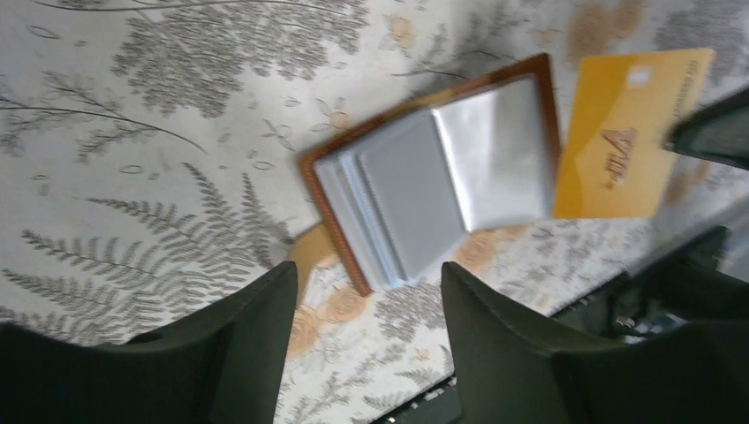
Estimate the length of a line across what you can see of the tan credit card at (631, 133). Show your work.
True size ≈ 8.3 cm
Edge pixels: (615, 217), (648, 53)
Size in the image = √((648 − 615)² + (217 − 53)²) = 167 px
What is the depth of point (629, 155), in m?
0.187
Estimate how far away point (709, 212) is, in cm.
43.8
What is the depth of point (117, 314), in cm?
19.1
